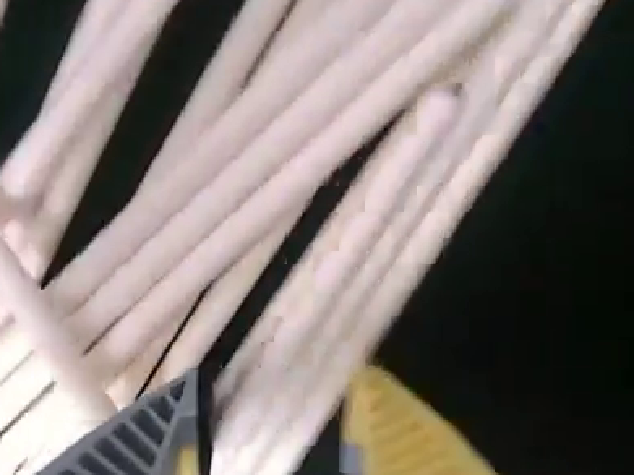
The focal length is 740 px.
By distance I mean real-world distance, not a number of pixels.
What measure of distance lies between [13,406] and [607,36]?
0.116 m

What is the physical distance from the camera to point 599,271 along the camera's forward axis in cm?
12.1

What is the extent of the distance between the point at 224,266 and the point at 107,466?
3.8 centimetres

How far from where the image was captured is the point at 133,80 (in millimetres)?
121

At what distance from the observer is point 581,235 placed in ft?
0.393

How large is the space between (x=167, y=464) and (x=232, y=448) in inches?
0.98

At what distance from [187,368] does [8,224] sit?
40mm

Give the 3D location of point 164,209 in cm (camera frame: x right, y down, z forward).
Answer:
(-2.5, -0.5, 12.2)

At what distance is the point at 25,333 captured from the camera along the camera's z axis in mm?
124

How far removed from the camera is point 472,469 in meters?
0.103

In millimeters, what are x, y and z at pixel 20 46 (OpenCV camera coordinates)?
(-49, -32, 121)

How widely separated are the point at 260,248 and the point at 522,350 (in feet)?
0.151

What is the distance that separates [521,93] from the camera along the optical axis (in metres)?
0.117

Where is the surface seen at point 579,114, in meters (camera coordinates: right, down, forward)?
(0.039, -0.018, 0.117)

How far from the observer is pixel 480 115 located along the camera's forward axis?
0.118m

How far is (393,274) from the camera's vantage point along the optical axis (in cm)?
12.3

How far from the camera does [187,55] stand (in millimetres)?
119

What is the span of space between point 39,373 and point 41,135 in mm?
43
